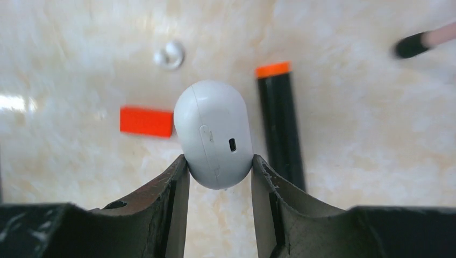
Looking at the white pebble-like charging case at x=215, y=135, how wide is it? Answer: 1.5 inches
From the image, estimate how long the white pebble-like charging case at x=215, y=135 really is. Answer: 2.5 inches
